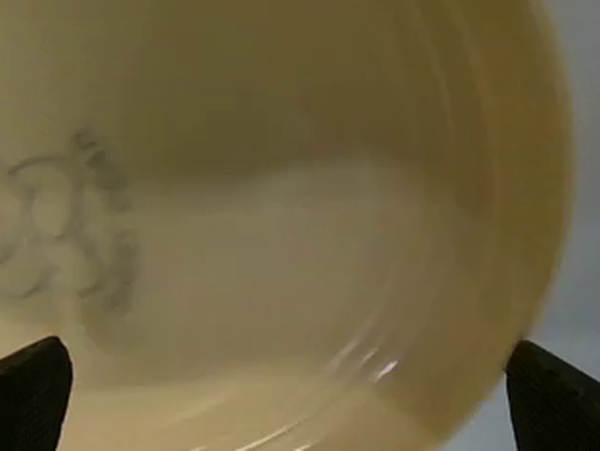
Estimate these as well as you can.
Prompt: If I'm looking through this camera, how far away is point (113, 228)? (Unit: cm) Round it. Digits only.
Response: 15

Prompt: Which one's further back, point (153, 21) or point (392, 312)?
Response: point (392, 312)

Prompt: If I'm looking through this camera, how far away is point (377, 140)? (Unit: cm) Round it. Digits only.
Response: 15

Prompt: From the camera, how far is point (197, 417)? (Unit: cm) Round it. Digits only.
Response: 19

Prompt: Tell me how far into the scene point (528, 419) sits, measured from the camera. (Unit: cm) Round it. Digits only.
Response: 13

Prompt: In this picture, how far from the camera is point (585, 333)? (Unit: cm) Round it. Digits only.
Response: 20

